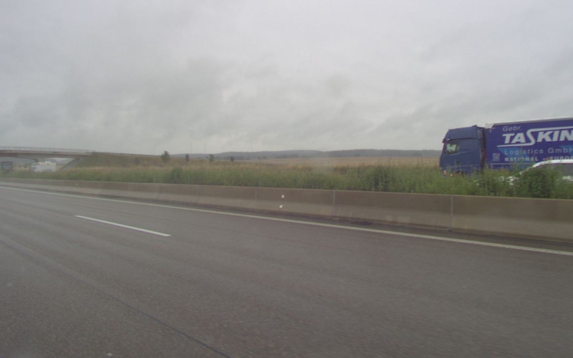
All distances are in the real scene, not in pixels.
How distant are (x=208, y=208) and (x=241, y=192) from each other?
1886 mm

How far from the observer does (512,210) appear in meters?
8.34

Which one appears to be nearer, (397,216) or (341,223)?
(397,216)

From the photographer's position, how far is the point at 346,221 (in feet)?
36.1

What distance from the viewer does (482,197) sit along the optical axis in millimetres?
8815

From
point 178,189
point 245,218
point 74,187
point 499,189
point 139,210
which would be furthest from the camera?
point 74,187

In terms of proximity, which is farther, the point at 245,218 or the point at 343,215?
the point at 245,218

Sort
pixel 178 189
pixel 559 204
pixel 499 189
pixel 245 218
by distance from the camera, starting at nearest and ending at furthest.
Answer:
pixel 559 204, pixel 499 189, pixel 245 218, pixel 178 189

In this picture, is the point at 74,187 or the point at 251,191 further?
the point at 74,187

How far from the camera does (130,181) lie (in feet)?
74.9

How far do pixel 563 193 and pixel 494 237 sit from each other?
167 cm

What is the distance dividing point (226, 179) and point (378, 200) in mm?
7518

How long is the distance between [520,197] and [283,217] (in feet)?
22.4

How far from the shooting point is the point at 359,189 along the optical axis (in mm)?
11481

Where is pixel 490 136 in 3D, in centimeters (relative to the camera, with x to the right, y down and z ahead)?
(1207, -242, 2242)

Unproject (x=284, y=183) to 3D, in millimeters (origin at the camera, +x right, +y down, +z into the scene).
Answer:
(-71, 153, 13553)

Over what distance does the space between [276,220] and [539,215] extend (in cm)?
662

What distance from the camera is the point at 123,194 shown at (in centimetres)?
2152

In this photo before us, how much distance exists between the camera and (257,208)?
1368cm

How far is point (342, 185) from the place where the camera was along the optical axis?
464 inches

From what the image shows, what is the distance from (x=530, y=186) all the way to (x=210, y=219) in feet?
28.0

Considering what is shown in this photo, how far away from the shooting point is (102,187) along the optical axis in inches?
930

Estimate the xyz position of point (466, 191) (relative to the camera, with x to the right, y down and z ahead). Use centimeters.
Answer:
(448, 30, 952)
